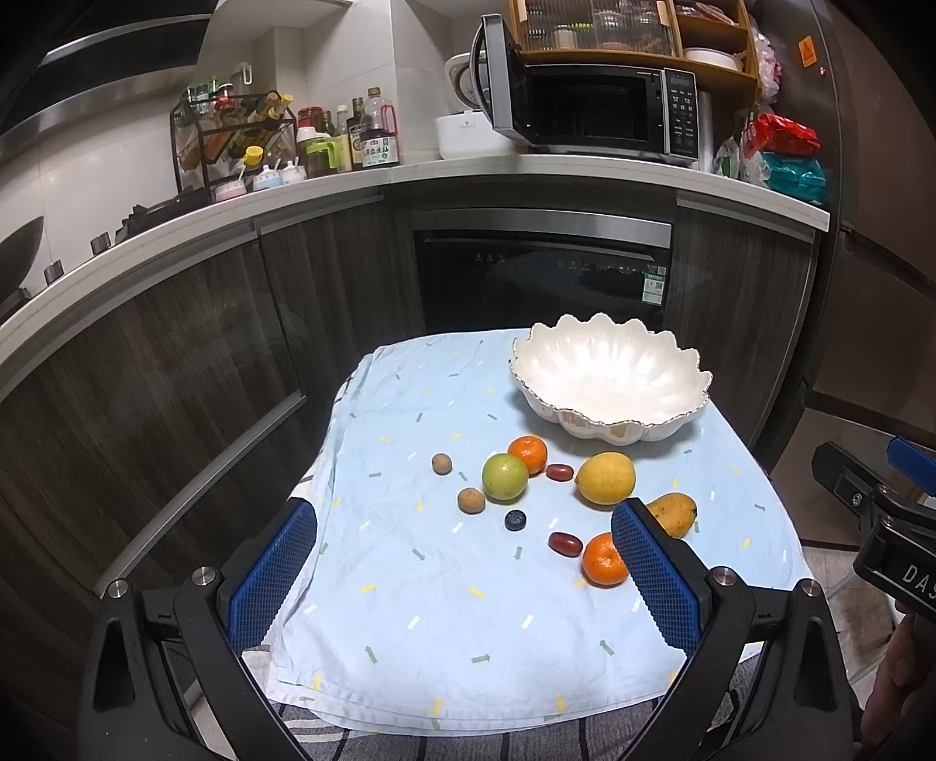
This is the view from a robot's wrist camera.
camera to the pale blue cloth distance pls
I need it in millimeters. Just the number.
263

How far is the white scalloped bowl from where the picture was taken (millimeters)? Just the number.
528

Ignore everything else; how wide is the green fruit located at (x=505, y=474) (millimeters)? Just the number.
47

